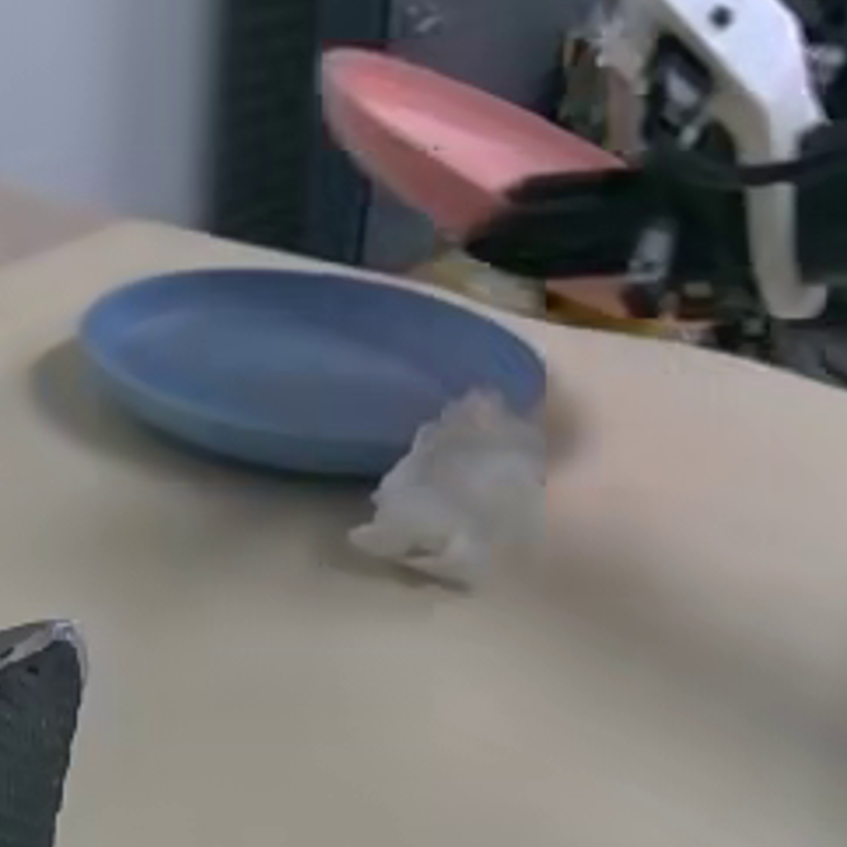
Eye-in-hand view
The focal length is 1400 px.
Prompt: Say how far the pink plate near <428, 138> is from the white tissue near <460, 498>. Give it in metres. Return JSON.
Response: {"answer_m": 0.135}

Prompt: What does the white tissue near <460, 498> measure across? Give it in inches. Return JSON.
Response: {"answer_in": 1.8}

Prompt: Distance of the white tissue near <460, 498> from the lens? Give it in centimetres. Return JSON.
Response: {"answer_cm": 44.8}

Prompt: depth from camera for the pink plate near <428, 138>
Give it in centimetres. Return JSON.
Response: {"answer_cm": 48.8}

